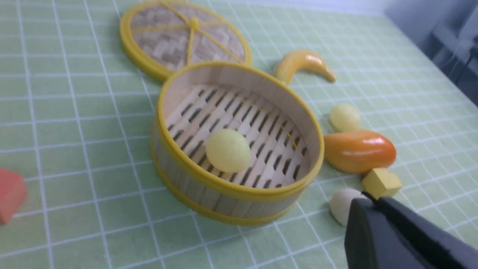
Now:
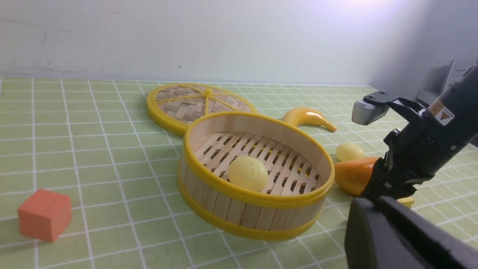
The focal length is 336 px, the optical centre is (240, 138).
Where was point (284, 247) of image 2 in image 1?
[256, 232]
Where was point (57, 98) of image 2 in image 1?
[12, 16]
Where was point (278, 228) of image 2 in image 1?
[253, 215]
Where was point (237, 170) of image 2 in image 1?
[216, 148]
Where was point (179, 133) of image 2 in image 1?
[157, 78]
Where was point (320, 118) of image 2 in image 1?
[320, 65]
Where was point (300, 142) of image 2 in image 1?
[293, 106]
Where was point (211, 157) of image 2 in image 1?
[190, 120]
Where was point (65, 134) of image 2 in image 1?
[21, 72]
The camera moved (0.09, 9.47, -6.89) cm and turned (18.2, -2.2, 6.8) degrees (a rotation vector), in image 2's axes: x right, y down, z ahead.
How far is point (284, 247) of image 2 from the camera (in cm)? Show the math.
In image 1: (256, 232)
Lens distortion: small
Without the rotation = (256, 232) rotated by (-18.2, 2.2, -6.8) degrees = (292, 359)
Parallax in y = 359 − 247 = 112 px
Pixels from centre = 359 − 138 = 221 px
Depth = (focal length × move down − pixels from centre × move ahead) / parallax = (336 × 9.47 − 221 × (-6.89)) / 112 = (3181.92 − (-1522.69)) / 112 = 4704.61 / 112 = 42.0 cm
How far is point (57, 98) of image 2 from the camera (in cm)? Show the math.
In image 1: (12, 16)
Lens distortion: small
Without the rotation = (12, 16) rotated by (-18.2, 2.2, -6.8) degrees = (35, 154)
Parallax in y = 154 − 98 = 56 px
Pixels from centre = 154 − 138 = 16 px
Depth = (focal length × move down − pixels from centre × move ahead) / parallax = (336 × 9.47 − 16 × (-6.89)) / 56 = (3181.92 − (-110.24)) / 56 = 3292.16 / 56 = 58.8 cm
